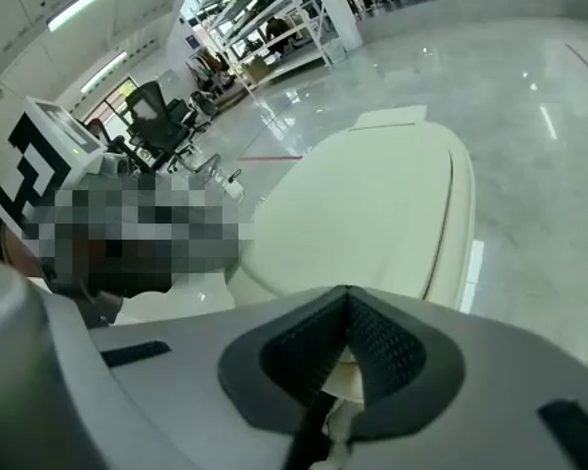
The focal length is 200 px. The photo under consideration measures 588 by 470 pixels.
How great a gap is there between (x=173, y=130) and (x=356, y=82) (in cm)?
164.0

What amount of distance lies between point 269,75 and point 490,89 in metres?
3.16

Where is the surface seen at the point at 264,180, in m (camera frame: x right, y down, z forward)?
(-0.178, -0.311, 1.165)

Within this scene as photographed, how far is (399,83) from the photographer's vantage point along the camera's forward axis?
0.89m

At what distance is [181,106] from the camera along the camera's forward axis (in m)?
3.97

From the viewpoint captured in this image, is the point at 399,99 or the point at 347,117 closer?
the point at 399,99

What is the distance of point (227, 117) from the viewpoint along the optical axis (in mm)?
3385

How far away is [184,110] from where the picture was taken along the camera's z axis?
400.1cm

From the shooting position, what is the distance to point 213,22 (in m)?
2.23

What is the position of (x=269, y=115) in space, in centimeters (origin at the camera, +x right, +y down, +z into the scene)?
(-29.6, -118.4, 186.4)

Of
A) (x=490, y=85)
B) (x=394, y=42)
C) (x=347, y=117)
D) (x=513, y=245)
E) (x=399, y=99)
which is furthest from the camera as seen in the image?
(x=394, y=42)

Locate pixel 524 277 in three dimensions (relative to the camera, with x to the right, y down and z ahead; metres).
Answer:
(0.490, 0.131, 0.273)

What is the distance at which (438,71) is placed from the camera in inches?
28.70

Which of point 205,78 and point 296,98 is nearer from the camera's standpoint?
point 296,98

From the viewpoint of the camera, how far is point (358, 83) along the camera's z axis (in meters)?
1.19

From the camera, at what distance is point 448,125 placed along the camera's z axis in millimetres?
558

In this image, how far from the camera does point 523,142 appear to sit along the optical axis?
33.5cm

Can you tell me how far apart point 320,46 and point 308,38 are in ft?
3.27

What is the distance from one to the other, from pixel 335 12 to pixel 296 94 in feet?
4.22

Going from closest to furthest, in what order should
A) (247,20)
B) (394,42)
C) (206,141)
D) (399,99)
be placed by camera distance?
(399,99)
(394,42)
(247,20)
(206,141)

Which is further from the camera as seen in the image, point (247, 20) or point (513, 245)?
point (247, 20)

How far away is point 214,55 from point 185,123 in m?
3.03

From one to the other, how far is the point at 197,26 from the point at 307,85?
5.92m
